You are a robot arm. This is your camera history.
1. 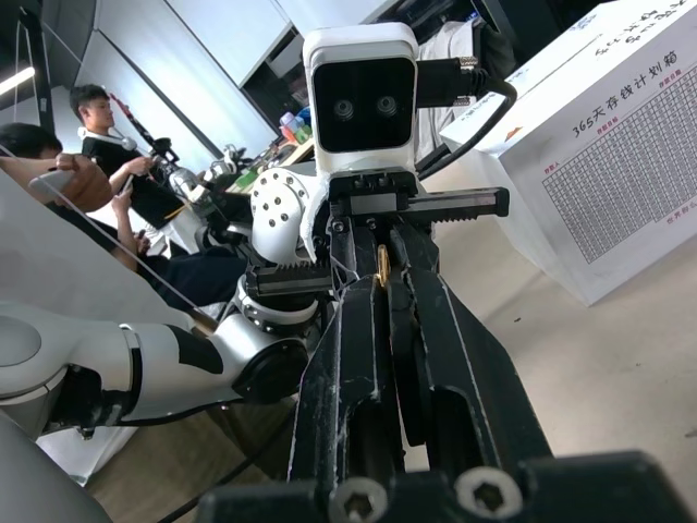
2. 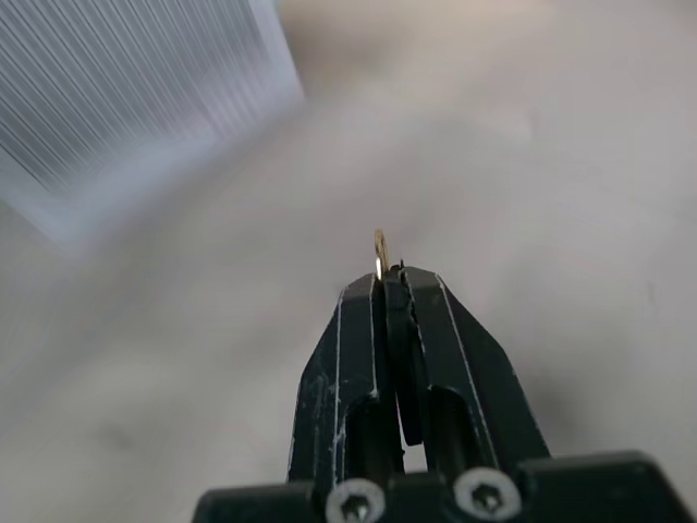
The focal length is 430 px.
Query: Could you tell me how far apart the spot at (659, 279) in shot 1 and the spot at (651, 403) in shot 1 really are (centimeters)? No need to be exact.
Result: 11
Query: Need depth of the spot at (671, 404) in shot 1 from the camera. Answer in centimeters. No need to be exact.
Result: 24
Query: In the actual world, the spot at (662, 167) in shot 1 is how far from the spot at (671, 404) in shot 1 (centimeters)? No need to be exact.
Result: 15
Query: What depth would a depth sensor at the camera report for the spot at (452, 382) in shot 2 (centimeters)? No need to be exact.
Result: 6
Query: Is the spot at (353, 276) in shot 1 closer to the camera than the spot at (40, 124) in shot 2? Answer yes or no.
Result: Yes.
